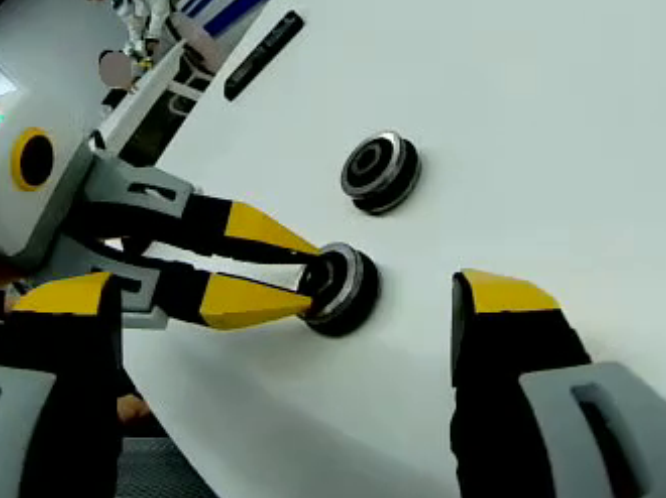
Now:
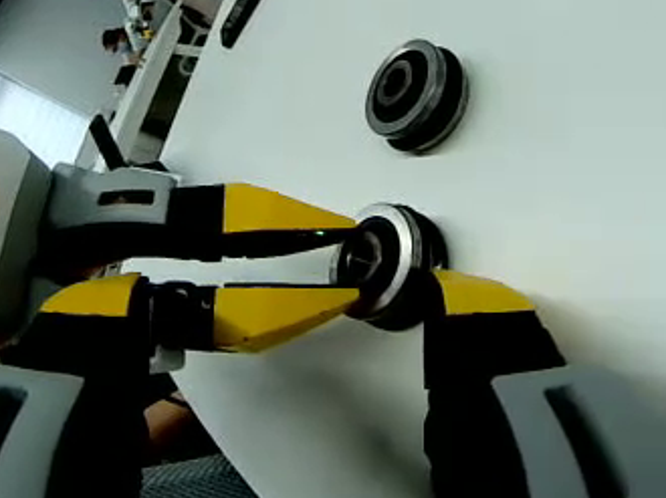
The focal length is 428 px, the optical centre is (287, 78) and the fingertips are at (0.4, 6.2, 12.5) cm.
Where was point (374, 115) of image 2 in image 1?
[346, 180]
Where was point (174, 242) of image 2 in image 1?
[179, 235]
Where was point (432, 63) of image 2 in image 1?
[396, 150]
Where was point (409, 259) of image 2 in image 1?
[350, 286]
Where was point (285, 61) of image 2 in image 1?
[280, 123]
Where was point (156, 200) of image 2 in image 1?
[177, 199]
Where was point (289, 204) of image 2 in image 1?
[276, 227]
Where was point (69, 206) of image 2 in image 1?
[103, 185]
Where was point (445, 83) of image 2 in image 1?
[402, 166]
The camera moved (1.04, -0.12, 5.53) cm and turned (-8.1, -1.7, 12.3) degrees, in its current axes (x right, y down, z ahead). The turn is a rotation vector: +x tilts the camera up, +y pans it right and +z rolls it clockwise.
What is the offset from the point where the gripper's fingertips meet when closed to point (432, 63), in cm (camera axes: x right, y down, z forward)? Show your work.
Same point in image 1: (396, 150)
Lens distortion: too large to triangulate
Depth by eye ~ 15.2 cm
Right of the camera ~ 5.4 cm
Down from the camera ~ -0.6 cm
Offset = (right, down, depth) - fingertips = (5.4, -0.6, 15.2) - (0.4, 6.2, 12.5) = (5.0, -6.8, 2.7) cm
Between the fingers? no
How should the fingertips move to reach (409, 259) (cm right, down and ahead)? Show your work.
Same point in image 1: (350, 286)
Lens distortion: large, but it has little effect on this depth
Without the rotation = (350, 286) rotated by (8.1, 1.7, -12.3) degrees = (394, 199)
Disparity in y = 199 - 259 = -60 px
Pixels from centre = 199 - 78 = 121 px
Depth = (focal length * move down - pixels from centre * move ahead) / disparity = (428 * (-0.12) - 121 * 5.53) / (-60) = (-51.36 - 669.13) / (-60) = -720.49 / (-60) = 12.0 cm
Right of the camera ~ 3.8 cm
Down from the camera ~ 5.6 cm
Offset = (right, down, depth) - fingertips = (3.8, 5.6, 12.0) - (0.4, 6.2, 12.5) = (3.4, -0.6, -0.5) cm
Between the fingers? maybe
